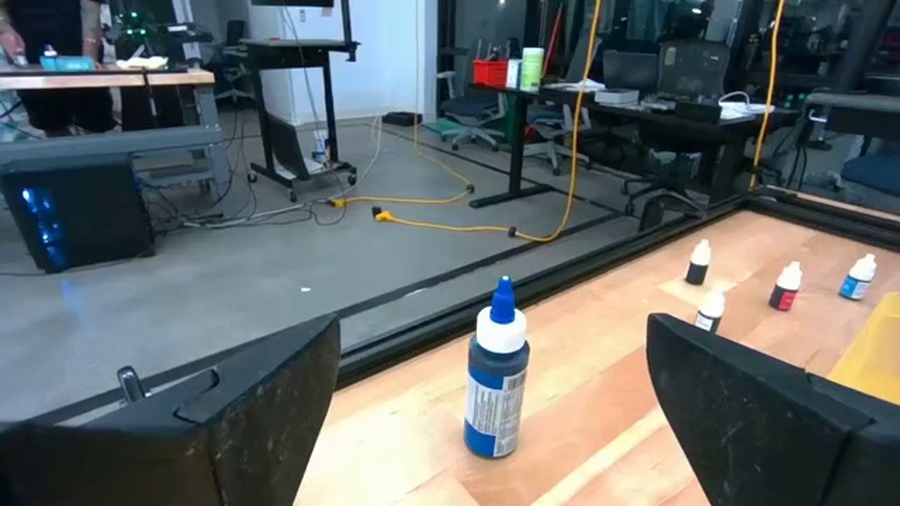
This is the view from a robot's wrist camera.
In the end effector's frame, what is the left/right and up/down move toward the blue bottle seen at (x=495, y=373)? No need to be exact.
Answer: 0.01 metres right, then 0.09 metres down
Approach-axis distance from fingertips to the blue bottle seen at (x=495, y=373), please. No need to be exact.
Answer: 0.12 metres
